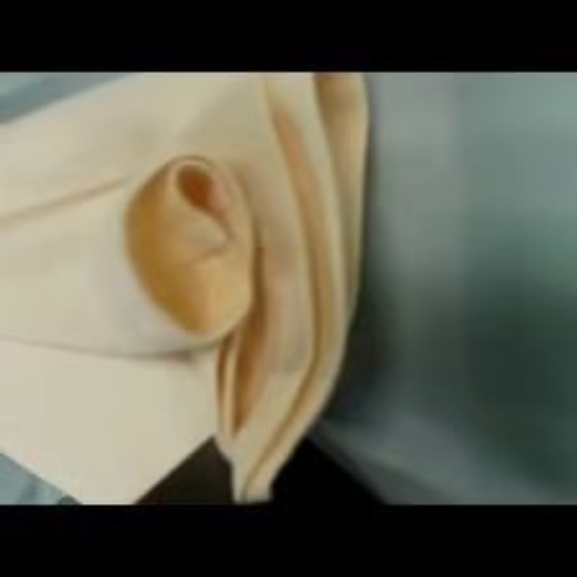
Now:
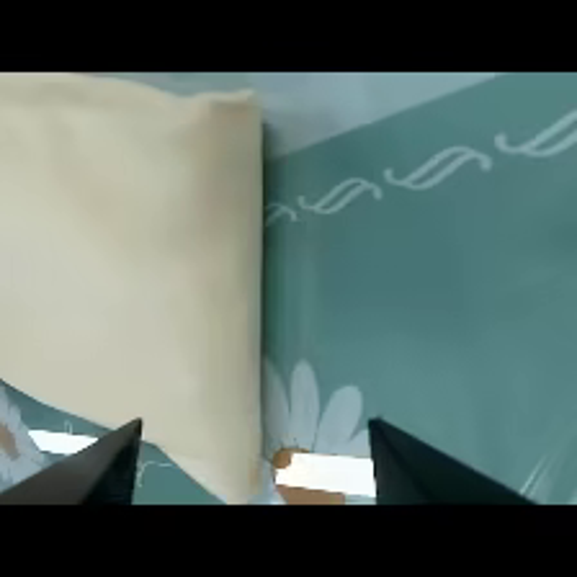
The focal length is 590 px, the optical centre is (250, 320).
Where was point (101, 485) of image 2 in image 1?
on the gripper
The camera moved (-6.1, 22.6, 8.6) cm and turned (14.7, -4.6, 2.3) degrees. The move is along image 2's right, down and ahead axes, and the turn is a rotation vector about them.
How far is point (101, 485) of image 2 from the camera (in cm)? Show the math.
Match in image 1: it moves with the camera, so can't triangulate
Depth ≈ 15.5 cm
